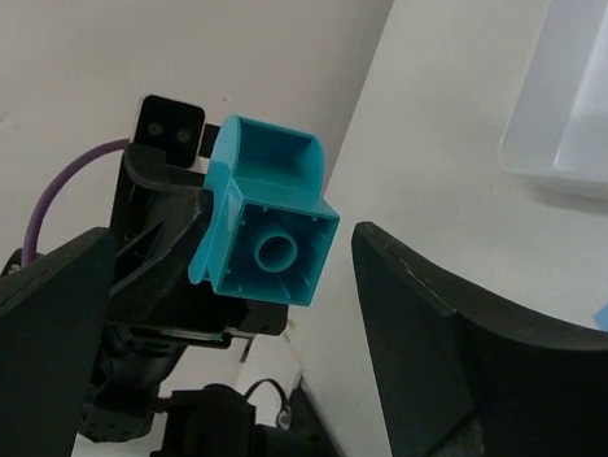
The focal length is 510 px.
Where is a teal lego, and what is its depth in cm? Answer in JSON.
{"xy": [268, 222], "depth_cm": 16.0}
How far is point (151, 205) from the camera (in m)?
0.250
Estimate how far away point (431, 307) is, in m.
0.084
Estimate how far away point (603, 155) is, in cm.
29.2
